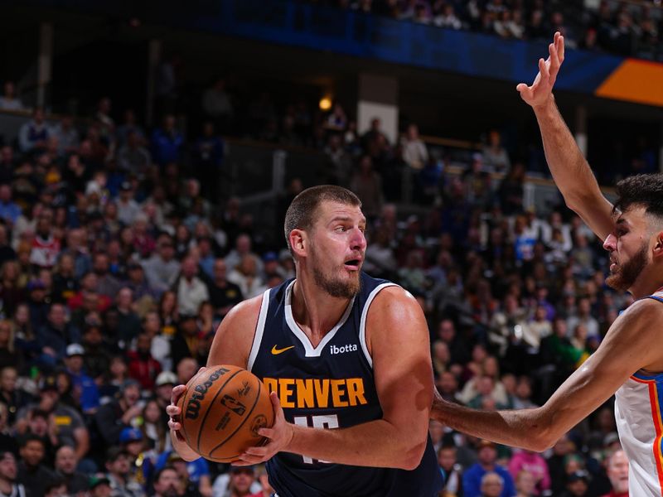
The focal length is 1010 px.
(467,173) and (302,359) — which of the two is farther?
(467,173)

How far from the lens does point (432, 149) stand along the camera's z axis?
22688 millimetres

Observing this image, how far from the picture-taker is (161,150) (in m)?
16.8

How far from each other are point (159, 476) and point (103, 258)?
150 inches

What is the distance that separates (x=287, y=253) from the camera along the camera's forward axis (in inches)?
599

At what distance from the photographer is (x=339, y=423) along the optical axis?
4.25 metres

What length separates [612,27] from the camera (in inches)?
925

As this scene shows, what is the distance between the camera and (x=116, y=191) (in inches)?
597

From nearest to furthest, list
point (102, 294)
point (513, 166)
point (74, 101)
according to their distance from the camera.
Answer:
point (102, 294)
point (74, 101)
point (513, 166)

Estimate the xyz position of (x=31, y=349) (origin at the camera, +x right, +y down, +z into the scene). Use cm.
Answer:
(-335, 113, 1127)

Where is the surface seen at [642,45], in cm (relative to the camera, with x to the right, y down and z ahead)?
(723, -471, 2348)

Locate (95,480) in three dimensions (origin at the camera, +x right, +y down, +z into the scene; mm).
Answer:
(-2262, 2223, 9703)

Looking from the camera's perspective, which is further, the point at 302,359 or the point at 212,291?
the point at 212,291

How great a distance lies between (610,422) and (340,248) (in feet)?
33.8

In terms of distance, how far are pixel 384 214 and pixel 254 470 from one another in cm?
786

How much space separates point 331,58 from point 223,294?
9.51 meters

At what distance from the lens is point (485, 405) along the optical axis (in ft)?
41.0

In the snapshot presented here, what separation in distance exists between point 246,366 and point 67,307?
8.09 m

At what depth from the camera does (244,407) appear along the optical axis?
376 cm

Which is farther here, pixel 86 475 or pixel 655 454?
pixel 86 475

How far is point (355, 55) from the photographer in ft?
67.7

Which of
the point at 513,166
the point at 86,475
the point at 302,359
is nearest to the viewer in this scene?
the point at 302,359

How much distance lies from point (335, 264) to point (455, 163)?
60.9ft
